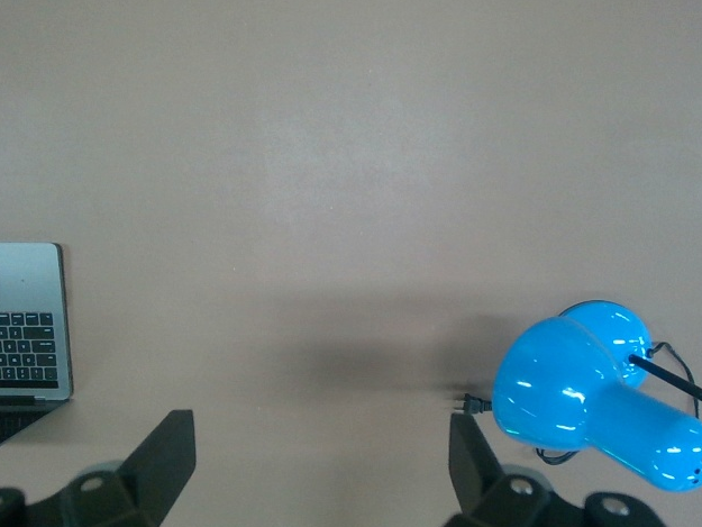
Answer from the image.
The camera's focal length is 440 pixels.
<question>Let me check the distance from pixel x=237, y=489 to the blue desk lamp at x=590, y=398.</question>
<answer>484 mm</answer>
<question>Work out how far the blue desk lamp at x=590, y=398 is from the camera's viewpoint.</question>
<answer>319 mm</answer>
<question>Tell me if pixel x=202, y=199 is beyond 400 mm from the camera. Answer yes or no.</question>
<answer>Yes</answer>
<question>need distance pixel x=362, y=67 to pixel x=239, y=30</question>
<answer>158 mm</answer>
